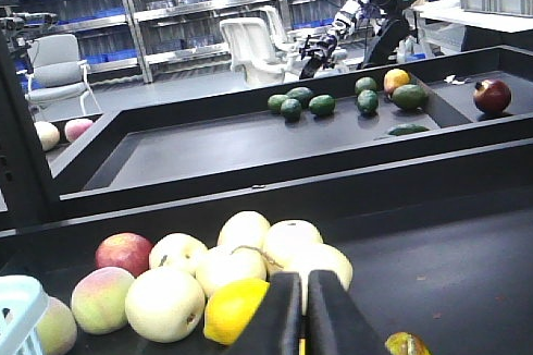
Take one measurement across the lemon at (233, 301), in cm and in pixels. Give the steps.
True size: about 7.6 cm
Endpoints: (211, 339), (248, 277)
Apparent size = sqrt((248 - 211)^2 + (339 - 277)^2) = 72 px
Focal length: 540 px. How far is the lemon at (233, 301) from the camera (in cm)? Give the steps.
Distance from the camera = focal length * true size / apparent size = 540 * 7.6 / 72 = 57.0 cm
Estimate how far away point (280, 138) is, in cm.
131.8
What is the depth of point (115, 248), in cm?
72.5
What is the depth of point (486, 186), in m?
0.861
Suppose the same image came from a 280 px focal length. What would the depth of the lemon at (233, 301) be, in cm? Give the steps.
Distance from the camera = focal length * true size / apparent size = 280 * 7.6 / 72 = 29.6 cm
